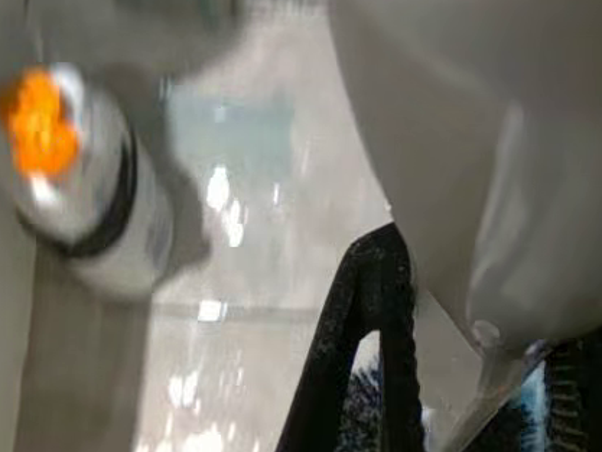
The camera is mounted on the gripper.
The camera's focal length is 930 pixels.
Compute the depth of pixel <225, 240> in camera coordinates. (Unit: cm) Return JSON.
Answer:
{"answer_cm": 71.1}
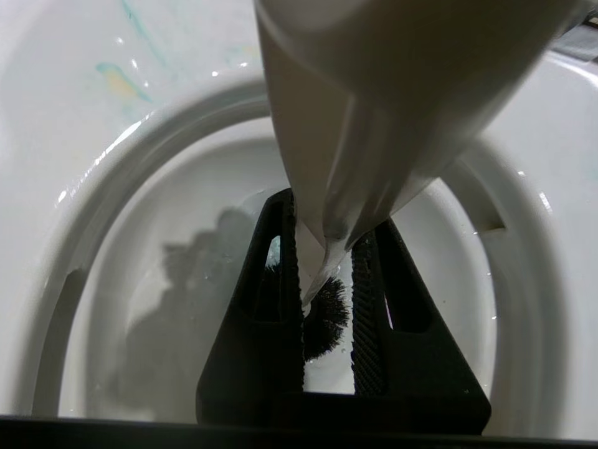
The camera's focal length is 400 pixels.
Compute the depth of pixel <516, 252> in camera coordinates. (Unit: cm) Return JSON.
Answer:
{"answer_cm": 26.2}
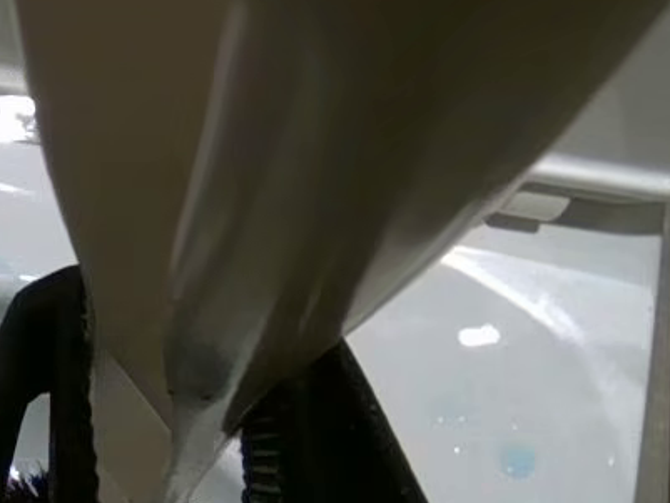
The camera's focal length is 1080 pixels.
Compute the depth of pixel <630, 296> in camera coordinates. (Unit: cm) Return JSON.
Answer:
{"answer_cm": 40.2}
